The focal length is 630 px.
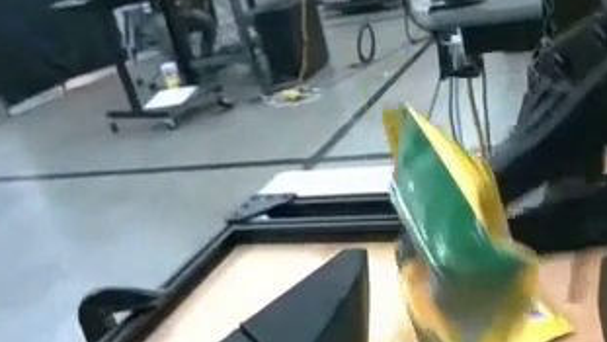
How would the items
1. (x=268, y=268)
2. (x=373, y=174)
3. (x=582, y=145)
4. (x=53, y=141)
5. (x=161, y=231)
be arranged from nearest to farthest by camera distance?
(x=582, y=145)
(x=268, y=268)
(x=373, y=174)
(x=161, y=231)
(x=53, y=141)

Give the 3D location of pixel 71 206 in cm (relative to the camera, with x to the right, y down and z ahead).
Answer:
(-116.7, 18.2, 357.8)

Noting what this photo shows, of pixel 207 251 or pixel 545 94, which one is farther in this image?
pixel 207 251

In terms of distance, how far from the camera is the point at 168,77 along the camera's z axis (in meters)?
4.889

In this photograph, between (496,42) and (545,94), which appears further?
(496,42)

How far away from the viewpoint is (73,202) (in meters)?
3.633

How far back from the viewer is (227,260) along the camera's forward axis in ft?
2.254

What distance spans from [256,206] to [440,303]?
63.3 centimetres

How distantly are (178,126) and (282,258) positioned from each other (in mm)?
3953

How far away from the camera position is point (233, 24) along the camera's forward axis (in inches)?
206.69

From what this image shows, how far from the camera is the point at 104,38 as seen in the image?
468.2 centimetres

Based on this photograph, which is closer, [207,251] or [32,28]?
[207,251]

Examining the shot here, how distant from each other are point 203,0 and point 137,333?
4.565 metres

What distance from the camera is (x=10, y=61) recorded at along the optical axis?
526.2 cm

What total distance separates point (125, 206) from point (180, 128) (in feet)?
3.855

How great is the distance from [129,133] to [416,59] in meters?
2.046

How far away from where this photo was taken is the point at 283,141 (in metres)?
3.706

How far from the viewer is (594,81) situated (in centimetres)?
14.0

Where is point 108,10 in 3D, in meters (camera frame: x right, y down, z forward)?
(-1.239, -1.049, 4.475)

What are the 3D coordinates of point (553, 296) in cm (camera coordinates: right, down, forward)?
(19.9, 10.1, 47.8)

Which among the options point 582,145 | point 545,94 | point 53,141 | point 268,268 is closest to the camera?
point 582,145

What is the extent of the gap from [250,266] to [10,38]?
5.068 m

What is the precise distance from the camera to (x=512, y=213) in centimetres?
14.6
